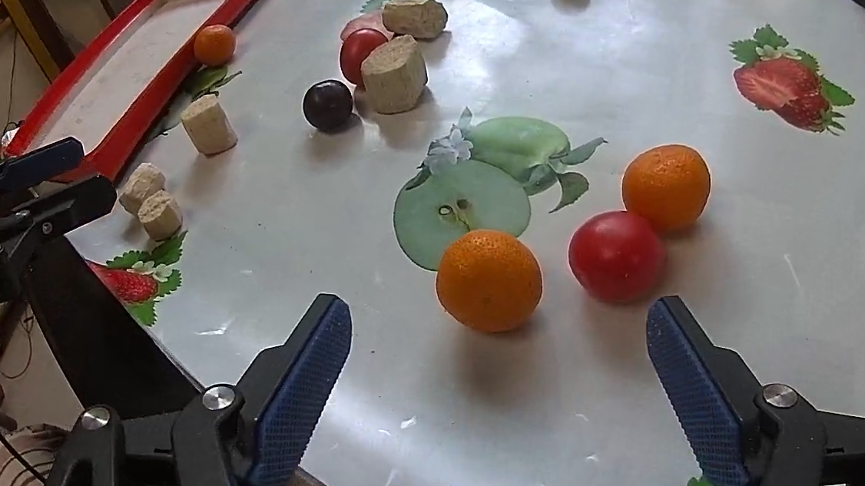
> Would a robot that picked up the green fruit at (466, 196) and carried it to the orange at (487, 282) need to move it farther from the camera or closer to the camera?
closer
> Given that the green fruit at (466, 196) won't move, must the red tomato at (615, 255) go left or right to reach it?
left
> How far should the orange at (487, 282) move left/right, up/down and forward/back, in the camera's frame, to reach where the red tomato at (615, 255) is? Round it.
right: 4 centimeters, up: 1 centimeter, forward: 1 centimeter
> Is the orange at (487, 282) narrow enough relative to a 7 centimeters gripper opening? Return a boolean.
true
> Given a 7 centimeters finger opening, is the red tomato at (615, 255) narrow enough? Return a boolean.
true
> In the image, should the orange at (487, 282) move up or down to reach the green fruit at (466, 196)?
up
